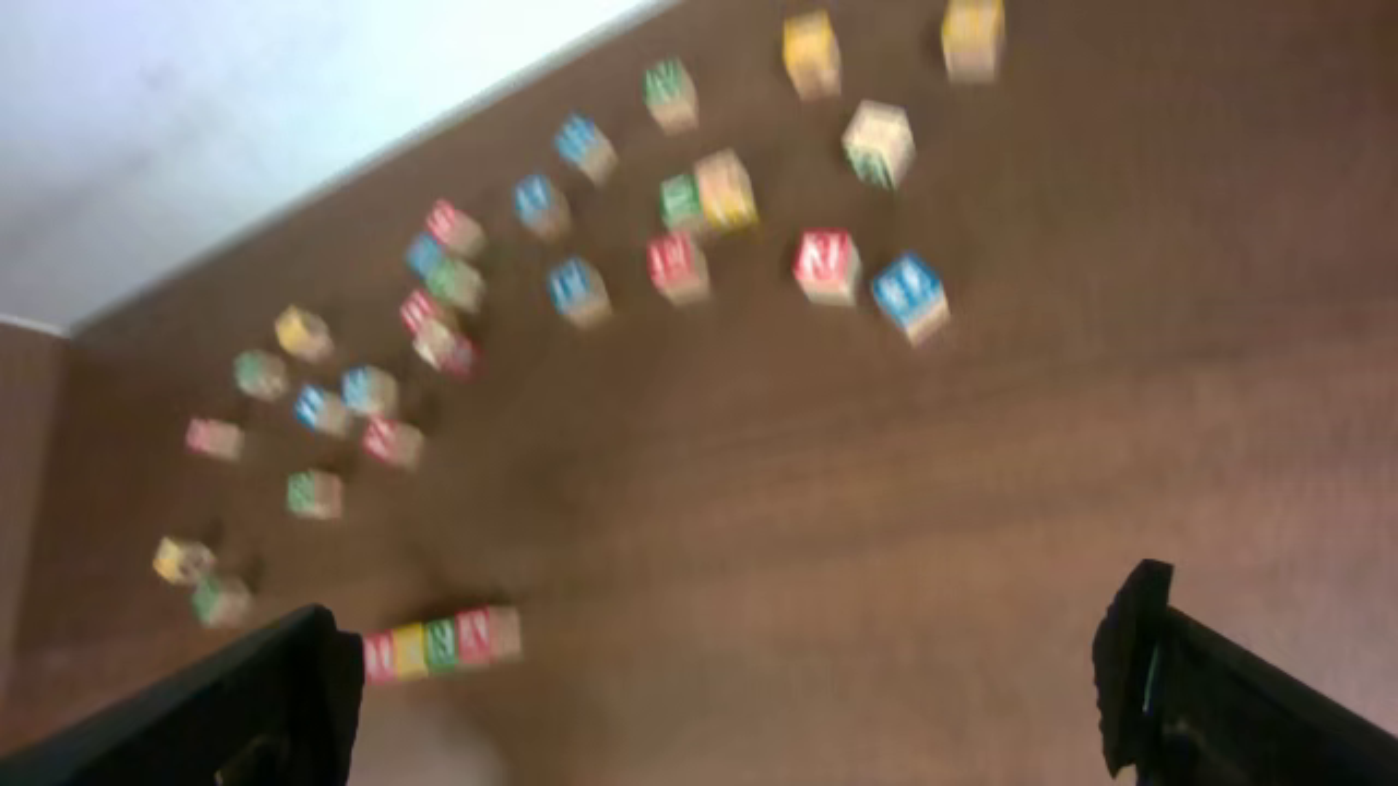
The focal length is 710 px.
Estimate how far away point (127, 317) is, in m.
0.885
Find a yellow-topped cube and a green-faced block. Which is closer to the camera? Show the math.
Yellow-topped cube: at (968, 42), depth ≈ 43.7 cm
Green-faced block: at (440, 629), depth ≈ 49.8 cm
Compare the depths: 43.7 < 49.8
Closer: yellow-topped cube
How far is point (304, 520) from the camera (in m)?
0.635
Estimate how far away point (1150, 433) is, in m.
0.364
